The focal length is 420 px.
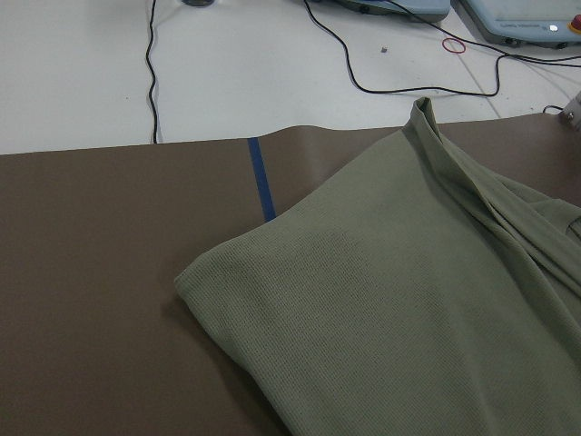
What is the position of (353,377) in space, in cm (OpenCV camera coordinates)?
(4.5, 11.2, 30.1)

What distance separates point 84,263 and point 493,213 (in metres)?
0.348

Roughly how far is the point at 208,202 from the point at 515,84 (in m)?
0.591

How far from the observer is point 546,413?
0.303m

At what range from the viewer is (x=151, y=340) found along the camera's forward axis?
298 millimetres

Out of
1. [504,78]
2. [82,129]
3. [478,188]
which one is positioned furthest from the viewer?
[504,78]

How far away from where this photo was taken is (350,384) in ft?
0.978

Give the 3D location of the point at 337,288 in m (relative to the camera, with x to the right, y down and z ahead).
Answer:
(0.037, 0.054, 0.337)

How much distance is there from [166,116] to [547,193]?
1.499ft

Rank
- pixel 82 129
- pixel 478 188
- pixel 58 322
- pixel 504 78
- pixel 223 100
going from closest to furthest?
pixel 58 322, pixel 478 188, pixel 82 129, pixel 223 100, pixel 504 78

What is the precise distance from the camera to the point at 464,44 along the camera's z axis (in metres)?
0.741

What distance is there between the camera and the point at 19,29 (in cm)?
61.5

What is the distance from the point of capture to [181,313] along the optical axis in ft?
1.020

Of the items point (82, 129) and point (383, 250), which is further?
point (82, 129)

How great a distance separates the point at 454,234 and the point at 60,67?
0.556 metres

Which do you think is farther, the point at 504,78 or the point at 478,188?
the point at 504,78

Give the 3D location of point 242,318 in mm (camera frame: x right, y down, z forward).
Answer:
(-36, 73, 314)

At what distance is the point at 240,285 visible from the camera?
327mm

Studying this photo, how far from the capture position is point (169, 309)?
1.022 ft

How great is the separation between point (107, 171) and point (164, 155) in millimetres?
51

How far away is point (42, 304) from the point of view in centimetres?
30.2

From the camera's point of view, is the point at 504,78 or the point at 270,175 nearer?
the point at 270,175

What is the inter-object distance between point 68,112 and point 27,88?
0.072 meters
